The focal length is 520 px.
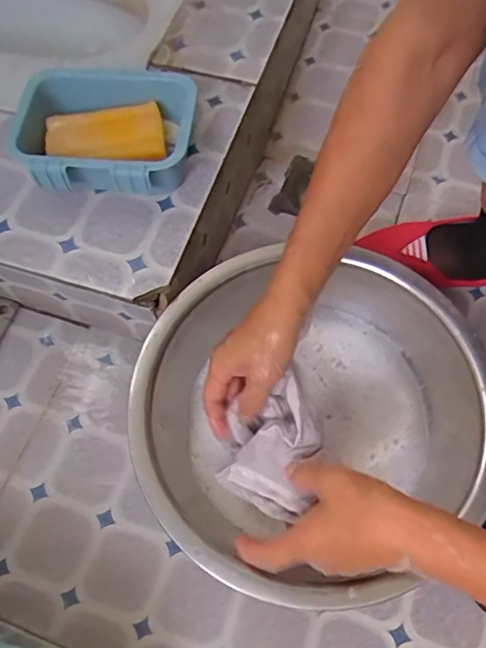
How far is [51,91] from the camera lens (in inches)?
21.48

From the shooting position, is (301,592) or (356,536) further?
(301,592)

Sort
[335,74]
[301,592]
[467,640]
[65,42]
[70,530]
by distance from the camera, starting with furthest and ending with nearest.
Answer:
[65,42]
[335,74]
[70,530]
[467,640]
[301,592]

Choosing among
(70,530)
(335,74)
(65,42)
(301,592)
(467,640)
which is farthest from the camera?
(65,42)

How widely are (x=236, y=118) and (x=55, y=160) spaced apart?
20.4 centimetres

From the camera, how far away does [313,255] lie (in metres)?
0.428

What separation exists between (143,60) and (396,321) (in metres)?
0.457

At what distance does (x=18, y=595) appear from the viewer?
49.0 cm

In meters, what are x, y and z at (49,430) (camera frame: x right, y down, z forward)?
(-0.206, 0.114, 0.560)

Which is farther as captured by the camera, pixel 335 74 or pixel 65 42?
pixel 65 42

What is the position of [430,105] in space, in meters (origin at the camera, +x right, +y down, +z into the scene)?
(0.149, -0.174, 0.412)

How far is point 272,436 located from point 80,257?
0.257m

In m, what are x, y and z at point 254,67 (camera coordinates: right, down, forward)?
(0.013, -0.296, 0.608)

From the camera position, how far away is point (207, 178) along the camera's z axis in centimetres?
55.1

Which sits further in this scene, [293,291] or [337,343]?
[337,343]

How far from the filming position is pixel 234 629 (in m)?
0.474

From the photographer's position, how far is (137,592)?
48.9cm

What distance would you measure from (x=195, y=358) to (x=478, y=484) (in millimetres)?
298

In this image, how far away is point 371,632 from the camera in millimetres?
466

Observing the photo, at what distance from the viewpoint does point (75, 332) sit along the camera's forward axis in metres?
0.607

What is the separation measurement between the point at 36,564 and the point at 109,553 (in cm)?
7.0

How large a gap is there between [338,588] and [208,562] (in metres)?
0.104

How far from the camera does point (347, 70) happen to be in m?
0.729
